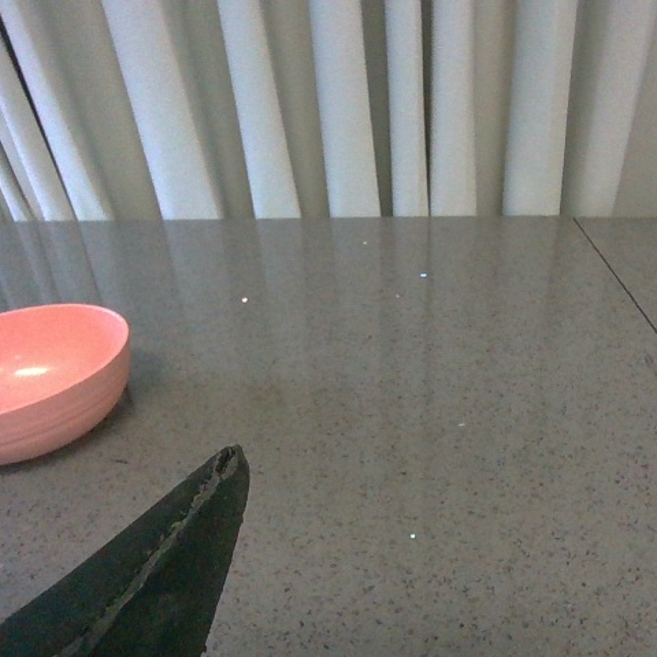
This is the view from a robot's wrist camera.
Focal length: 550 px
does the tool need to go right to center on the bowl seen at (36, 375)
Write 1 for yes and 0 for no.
0
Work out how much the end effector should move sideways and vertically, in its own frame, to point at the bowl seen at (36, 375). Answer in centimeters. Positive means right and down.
(-27.2, 14.8)
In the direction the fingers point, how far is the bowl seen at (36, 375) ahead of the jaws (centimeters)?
24.1
